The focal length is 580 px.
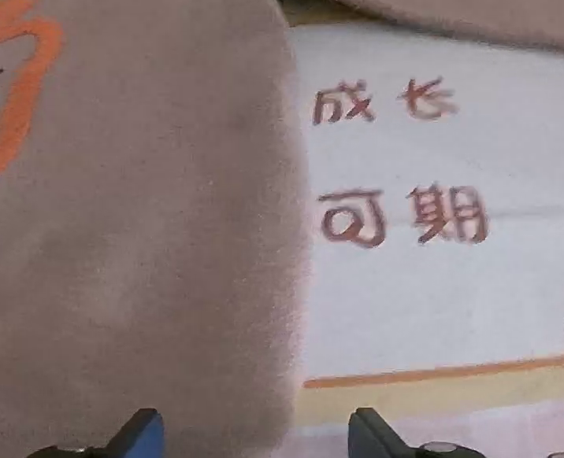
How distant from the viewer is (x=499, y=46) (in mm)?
272

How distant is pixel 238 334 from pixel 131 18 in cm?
20.0

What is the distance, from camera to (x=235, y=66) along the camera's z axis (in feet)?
0.85

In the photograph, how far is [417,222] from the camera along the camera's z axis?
214 millimetres

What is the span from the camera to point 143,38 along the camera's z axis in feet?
0.94

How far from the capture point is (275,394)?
0.17 m

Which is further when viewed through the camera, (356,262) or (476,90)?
(476,90)

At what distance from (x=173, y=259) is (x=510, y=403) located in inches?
4.84

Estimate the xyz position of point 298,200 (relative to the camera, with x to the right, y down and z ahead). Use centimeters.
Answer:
(0.6, -1.1, 21.5)

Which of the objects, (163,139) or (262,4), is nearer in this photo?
(163,139)

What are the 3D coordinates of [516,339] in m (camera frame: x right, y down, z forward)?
(0.079, 0.035, 0.183)

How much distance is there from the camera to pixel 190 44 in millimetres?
275

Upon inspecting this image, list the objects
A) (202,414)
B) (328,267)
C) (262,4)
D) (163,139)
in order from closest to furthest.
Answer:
(202,414) < (328,267) < (163,139) < (262,4)

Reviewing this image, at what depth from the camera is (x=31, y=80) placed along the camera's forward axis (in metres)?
0.28

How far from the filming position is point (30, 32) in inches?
12.23

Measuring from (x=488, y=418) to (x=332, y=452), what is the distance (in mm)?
50

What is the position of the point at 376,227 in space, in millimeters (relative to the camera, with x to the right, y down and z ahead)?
(35, -1, 214)

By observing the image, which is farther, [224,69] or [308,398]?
[224,69]

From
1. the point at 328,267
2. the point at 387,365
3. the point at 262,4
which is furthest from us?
the point at 262,4

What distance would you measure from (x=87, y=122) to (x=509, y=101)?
190 millimetres

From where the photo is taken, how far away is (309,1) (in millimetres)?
306

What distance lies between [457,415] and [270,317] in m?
0.07

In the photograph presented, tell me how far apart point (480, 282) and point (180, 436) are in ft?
0.37
